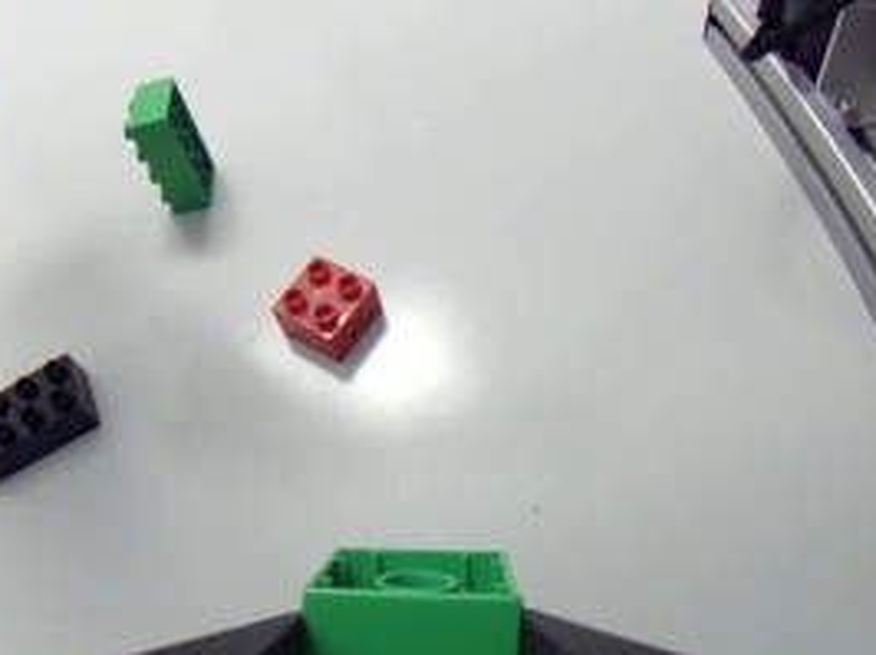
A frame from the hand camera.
[request] Is the green brick at x=413, y=650 to the right of the long black brick at x=27, y=416 or to the left of it, in the image?
[reply] right
[request] Hey, the place where the green brick at x=413, y=650 is: how would the small red brick at x=330, y=311 have to move to get there, in the camera's left/right, up/down and forward/back? [cm]
[reply] 3.0 centimetres to the right; 7.9 centimetres down; 18.9 centimetres back
[request] Hey, can you tell me whether the green brick at x=413, y=650 is closer to the camera or farther from it than the long black brick at x=27, y=416?
[reply] closer
